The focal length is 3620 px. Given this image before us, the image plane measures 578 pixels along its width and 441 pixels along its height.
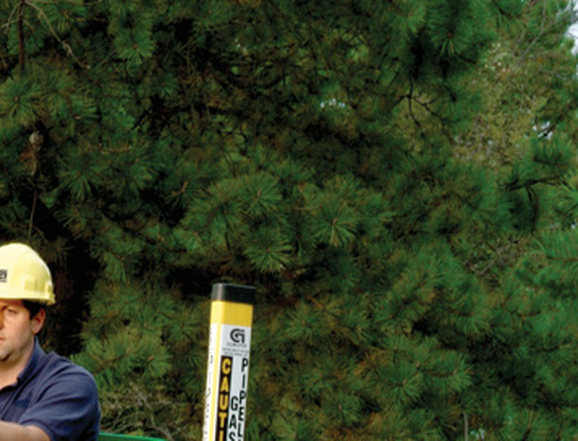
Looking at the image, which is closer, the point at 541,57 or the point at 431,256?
the point at 431,256

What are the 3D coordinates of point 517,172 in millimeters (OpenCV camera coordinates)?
(1838, -385, 29112)

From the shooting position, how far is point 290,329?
2554 cm

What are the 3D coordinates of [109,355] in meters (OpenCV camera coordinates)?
(-1.20, 0.90, 24.13)

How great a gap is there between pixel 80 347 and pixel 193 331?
4.65 ft

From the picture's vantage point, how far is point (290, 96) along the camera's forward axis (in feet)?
91.0

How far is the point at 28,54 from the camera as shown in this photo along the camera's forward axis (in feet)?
81.0

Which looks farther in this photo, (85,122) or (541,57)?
(541,57)

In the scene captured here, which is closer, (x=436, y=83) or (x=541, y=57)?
(x=436, y=83)

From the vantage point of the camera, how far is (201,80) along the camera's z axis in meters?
26.9

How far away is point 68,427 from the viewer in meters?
11.0

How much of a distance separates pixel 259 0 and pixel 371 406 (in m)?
3.21

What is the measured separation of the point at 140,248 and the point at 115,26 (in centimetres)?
217

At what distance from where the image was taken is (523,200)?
29060 mm

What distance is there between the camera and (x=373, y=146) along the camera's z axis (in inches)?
1077

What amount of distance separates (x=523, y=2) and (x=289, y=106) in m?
1.95

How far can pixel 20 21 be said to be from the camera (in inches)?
955

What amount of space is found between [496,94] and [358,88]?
2022 centimetres

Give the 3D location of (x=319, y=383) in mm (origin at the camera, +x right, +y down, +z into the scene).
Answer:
(217, 1150, 25561)

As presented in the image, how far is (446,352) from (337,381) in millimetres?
1143

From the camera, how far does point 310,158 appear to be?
26857mm
